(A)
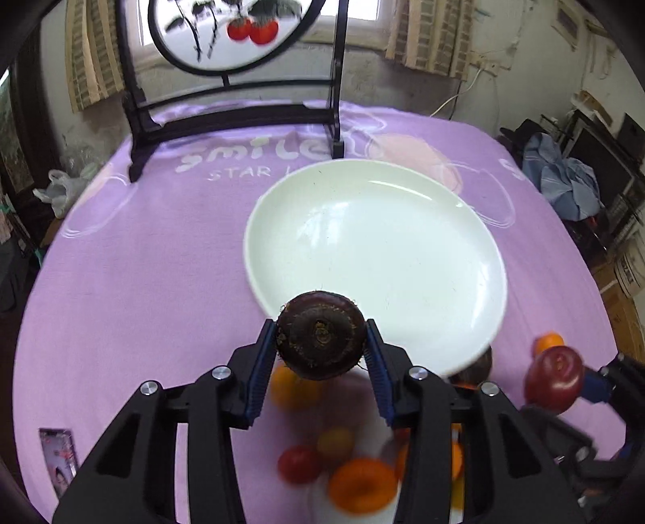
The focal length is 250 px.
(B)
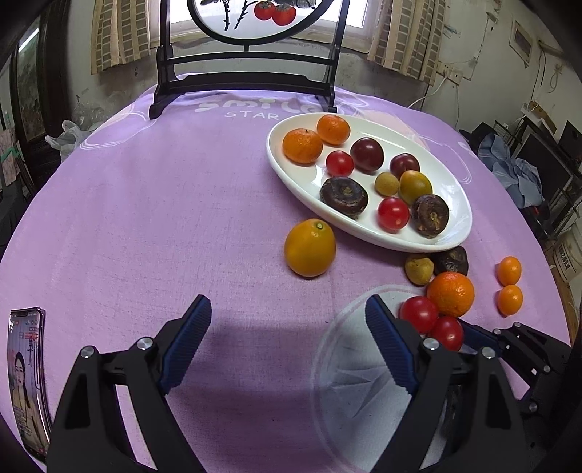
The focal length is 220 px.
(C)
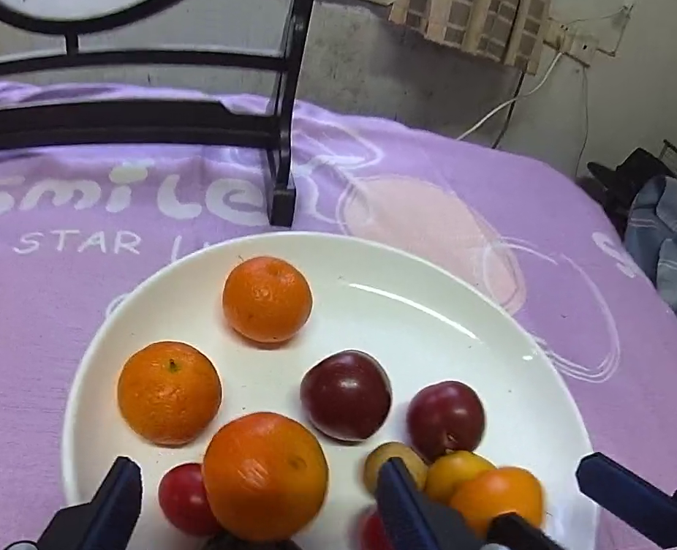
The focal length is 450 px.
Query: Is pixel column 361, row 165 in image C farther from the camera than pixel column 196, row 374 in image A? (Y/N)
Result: Y
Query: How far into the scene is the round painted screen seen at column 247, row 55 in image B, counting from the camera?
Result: 12.3 in
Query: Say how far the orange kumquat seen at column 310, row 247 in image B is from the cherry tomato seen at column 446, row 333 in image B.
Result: 4.7 in
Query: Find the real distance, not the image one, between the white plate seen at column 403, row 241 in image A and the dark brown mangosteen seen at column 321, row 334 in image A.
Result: 6.9 in
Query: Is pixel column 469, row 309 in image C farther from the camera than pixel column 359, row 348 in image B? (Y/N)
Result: Y
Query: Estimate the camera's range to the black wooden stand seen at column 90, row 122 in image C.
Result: 12.4 in
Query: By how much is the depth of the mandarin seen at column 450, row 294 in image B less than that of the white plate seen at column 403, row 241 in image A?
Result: 4.6 in
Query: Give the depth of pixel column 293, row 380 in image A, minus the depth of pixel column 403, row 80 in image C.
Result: -33.3 in
